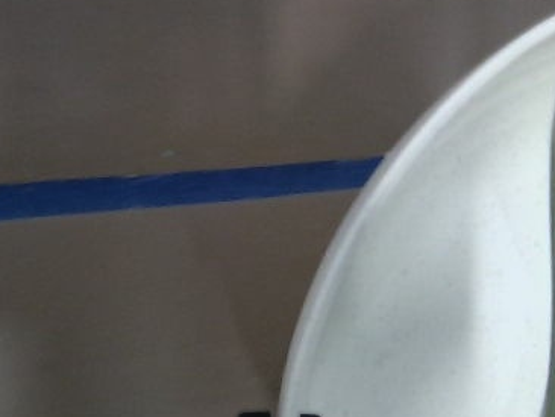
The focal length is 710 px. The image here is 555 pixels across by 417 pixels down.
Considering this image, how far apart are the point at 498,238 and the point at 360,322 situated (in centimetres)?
4.3

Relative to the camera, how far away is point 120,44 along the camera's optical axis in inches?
8.03

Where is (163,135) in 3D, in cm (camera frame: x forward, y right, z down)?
(21.4, -3.5, -2.2)

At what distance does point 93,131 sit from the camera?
0.20m

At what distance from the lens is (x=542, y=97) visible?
18.2 cm

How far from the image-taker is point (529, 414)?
0.20 meters

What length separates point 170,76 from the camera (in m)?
0.21

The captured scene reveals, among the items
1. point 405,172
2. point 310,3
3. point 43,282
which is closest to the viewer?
point 405,172

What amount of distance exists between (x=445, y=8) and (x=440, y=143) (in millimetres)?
94

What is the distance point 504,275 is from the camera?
19.1cm

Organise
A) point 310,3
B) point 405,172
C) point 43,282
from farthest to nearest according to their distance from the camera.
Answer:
point 310,3
point 43,282
point 405,172

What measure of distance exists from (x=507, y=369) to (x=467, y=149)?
64mm

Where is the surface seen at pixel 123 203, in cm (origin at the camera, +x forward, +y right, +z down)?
(21.2, -4.7, -0.1)

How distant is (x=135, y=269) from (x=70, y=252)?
2.1 cm

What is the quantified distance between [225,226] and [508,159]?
0.09 metres

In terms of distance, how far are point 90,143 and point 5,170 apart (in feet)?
0.08

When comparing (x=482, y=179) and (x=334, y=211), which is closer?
(x=482, y=179)

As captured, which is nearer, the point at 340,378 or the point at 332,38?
the point at 340,378

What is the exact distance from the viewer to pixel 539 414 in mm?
205

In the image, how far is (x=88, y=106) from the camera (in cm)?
20.3

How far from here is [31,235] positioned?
20.1 centimetres

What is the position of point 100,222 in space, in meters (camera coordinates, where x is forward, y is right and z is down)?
(0.210, -0.053, 0.004)

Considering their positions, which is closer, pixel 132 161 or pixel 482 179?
pixel 482 179
